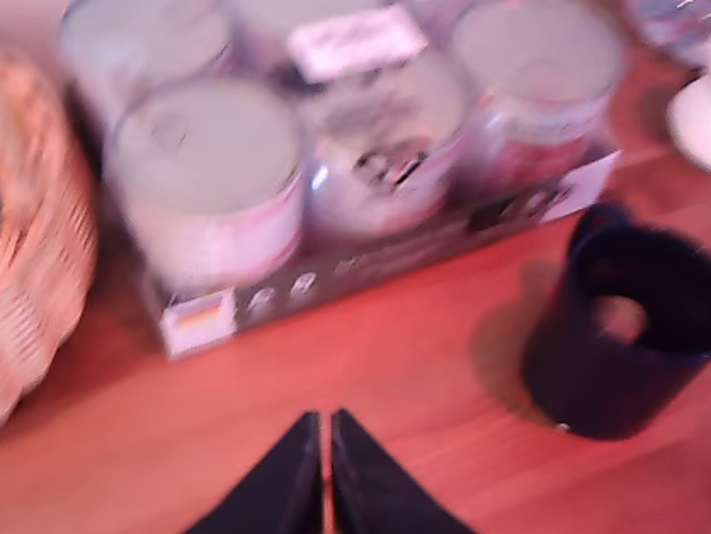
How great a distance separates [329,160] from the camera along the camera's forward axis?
1.305 feet

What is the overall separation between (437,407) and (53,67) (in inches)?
12.94

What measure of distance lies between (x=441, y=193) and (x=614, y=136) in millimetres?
202

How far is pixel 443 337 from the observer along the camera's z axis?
471 mm

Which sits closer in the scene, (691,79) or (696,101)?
(696,101)

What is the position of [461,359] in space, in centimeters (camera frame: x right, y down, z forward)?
(6.2, 5.5, 46.3)

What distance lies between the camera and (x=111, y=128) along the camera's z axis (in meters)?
0.38

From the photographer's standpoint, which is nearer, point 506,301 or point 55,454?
point 55,454

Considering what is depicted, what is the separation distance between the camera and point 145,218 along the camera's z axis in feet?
1.21

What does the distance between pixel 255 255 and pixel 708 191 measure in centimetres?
33.6

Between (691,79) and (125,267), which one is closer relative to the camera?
(125,267)

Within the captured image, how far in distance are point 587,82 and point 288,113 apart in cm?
16.5

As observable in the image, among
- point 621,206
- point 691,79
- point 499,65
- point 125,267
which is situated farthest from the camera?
point 691,79

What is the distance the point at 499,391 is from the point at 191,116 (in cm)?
23.2

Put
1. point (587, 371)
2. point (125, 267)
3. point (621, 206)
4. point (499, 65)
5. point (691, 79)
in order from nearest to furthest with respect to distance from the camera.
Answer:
point (587, 371) < point (499, 65) < point (125, 267) < point (621, 206) < point (691, 79)

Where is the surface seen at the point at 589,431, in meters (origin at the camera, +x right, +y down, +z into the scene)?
(0.126, 0.089, 0.434)

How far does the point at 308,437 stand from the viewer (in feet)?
0.39

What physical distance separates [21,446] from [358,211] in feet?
0.73

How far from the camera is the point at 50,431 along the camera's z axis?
16.29 inches

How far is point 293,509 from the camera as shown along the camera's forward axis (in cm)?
9.8

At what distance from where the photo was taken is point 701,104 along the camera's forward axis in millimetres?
551

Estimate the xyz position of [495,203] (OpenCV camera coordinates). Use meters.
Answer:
(0.083, -0.038, 0.468)

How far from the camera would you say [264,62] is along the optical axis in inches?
16.93
